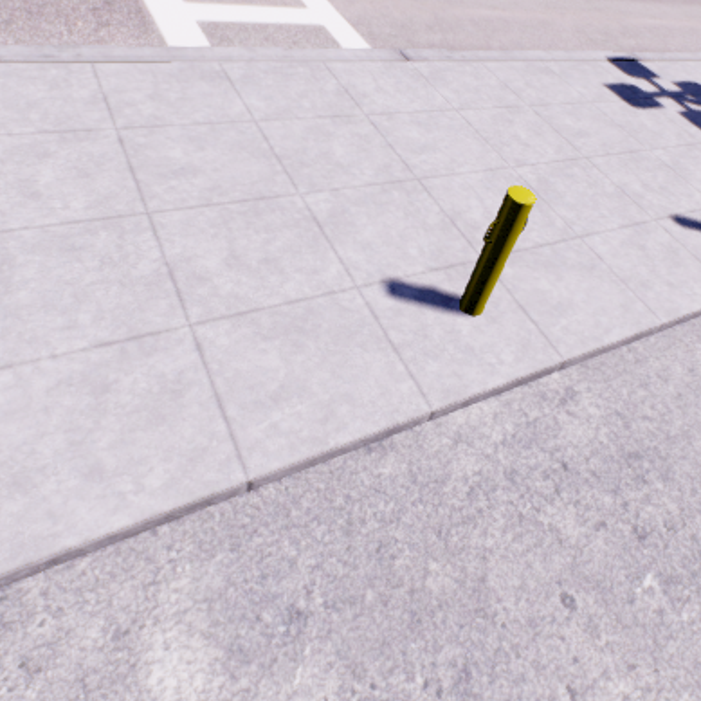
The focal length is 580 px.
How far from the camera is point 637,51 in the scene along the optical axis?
1049 cm

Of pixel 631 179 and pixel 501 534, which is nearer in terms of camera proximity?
pixel 501 534

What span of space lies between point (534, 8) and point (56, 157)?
33.5 feet

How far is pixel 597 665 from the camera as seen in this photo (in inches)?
133

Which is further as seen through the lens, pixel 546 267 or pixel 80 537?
pixel 546 267

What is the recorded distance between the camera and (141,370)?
3.96 meters

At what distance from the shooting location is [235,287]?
178 inches

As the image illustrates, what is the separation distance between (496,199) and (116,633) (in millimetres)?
4799

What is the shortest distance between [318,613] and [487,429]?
1.68 m

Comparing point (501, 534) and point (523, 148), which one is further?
point (523, 148)

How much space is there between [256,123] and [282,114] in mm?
358

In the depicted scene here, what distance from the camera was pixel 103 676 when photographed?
3.09 meters

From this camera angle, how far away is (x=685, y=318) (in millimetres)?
5249

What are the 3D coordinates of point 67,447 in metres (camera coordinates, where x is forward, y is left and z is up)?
(3.59, 1.56, -0.51)

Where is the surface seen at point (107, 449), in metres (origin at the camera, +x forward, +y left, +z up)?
(3.61, 1.36, -0.53)

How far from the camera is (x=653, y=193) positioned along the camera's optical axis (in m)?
6.50

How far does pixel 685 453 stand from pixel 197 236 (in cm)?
426

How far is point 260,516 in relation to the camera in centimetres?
364

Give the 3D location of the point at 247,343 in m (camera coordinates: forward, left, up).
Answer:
(4.21, 0.70, 0.08)

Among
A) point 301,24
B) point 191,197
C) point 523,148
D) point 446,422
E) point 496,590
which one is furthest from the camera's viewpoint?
point 301,24

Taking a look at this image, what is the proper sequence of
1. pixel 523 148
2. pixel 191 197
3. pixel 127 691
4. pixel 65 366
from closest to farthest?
1. pixel 127 691
2. pixel 65 366
3. pixel 191 197
4. pixel 523 148

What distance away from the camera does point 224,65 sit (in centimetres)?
657

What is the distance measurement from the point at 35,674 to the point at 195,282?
96.9 inches
